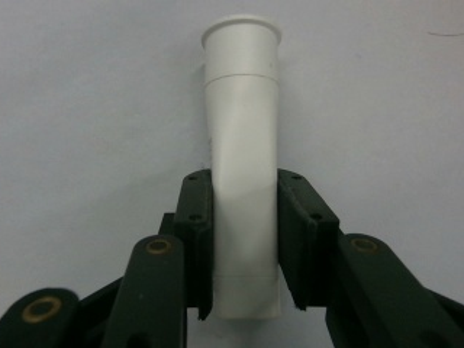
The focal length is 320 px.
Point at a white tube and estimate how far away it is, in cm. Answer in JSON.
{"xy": [244, 145], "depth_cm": 7.9}
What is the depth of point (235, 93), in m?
0.080
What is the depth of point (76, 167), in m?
0.109
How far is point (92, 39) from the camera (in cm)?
11.6
